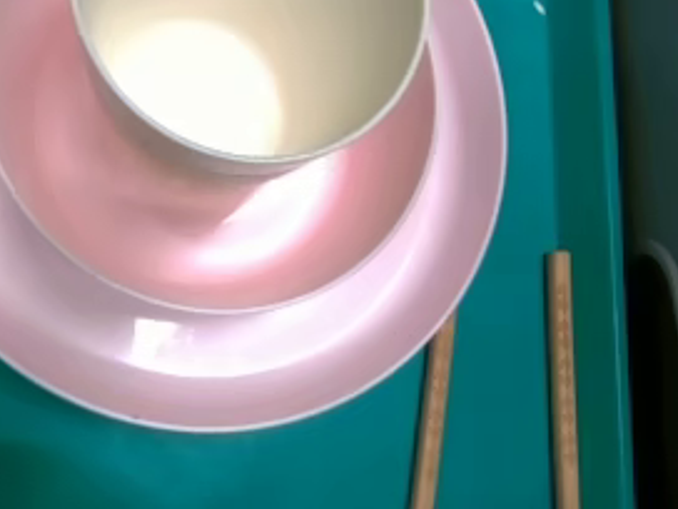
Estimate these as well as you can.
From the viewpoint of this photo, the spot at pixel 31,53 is 9.0 inches away.
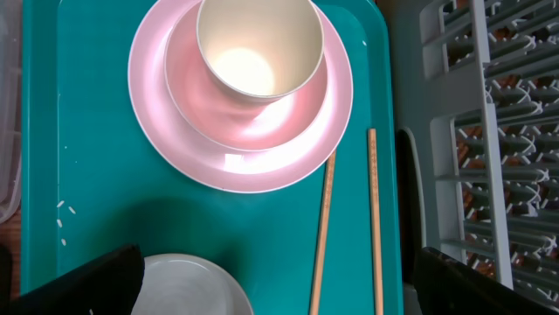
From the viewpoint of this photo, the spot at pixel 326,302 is 10.3 inches away.
